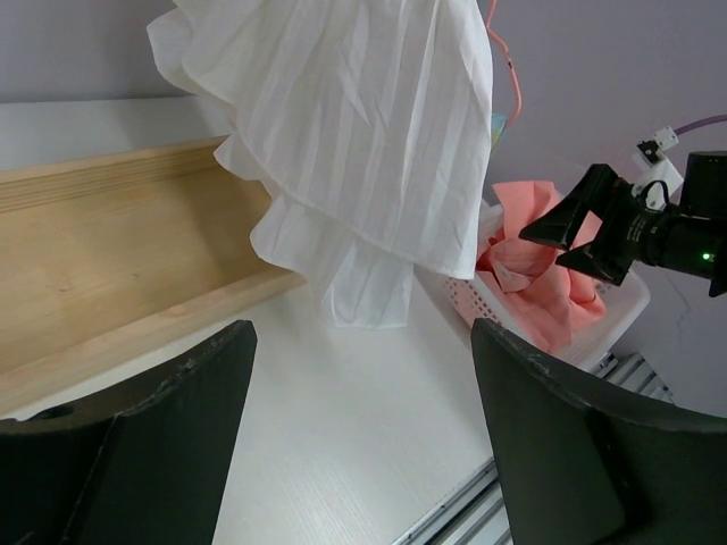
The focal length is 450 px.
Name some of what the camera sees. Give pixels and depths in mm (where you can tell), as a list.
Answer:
- pink hanger (514, 80)
- skirt (364, 136): 304 mm

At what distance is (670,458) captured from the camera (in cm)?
5.3

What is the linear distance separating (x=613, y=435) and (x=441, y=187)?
0.771 feet

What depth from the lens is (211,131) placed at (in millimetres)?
690

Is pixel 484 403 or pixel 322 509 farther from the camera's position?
pixel 322 509

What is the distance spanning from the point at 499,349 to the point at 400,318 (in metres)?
0.246

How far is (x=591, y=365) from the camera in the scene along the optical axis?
60.6 centimetres

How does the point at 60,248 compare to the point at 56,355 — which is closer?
the point at 56,355

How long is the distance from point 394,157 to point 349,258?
0.285 feet

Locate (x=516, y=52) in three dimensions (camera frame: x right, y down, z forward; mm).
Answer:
(280, -405, 817)

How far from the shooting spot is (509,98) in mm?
854

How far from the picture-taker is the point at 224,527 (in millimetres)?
412

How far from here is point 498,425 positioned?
0.121 m

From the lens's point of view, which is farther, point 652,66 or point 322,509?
point 652,66

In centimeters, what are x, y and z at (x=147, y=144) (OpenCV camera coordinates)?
(-30.7, -17.9, 62.5)

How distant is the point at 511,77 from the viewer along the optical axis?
32.73 inches

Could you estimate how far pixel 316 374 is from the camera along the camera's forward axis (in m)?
0.532

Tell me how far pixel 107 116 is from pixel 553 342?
727 millimetres
